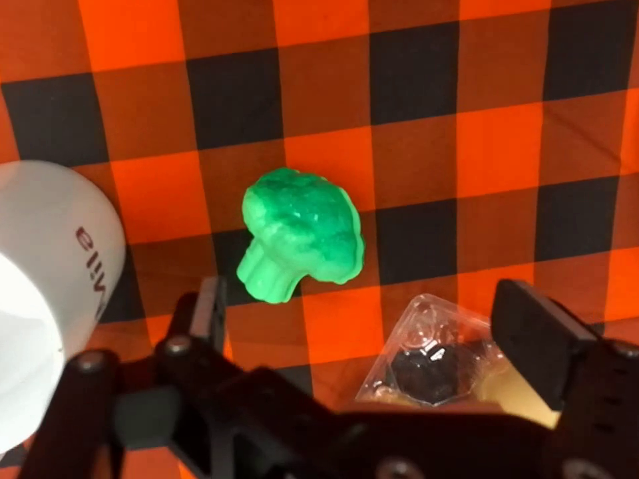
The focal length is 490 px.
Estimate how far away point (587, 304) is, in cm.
26.0
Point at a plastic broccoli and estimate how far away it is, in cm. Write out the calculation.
Pixel: (301, 217)
Edge pixels: (251, 233), (363, 242)
Span in the image = √((363 − 251)² + (242 − 233)²) = 112 px
Actual span ≈ 4.6 cm
Depth = focal length × actual span / span in the image = 490 × 4.6 / 112 = 20.1 cm
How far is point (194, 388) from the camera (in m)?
0.102
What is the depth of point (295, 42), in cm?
21.2
